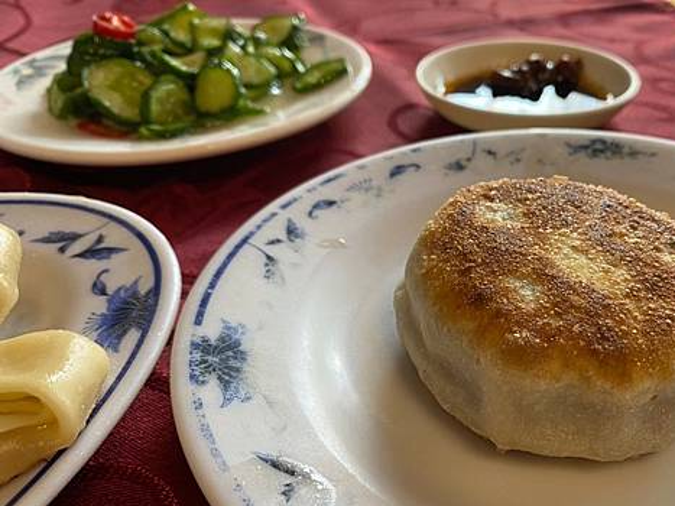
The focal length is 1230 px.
Camera-wise, the folded dough bun at pixel (x=565, y=318) or the small round dipping dish at pixel (x=509, y=55), which is closer?
A: the small round dipping dish
B: the folded dough bun
B
Checking: how far is the sliced cucumber at pixel (x=117, y=88) from my camera right now?
A: 21.1 cm
B: 46.1 cm
B
Give your best guess for how wide the sliced cucumber at pixel (x=117, y=88) is.
A: 2.8 cm
B: 5.4 cm
A
If you measured the small round dipping dish at pixel (x=509, y=55) with a tape, what would you get along its longest side?
A: 5.5 cm
B: 14.3 cm
C: 8.9 cm
C
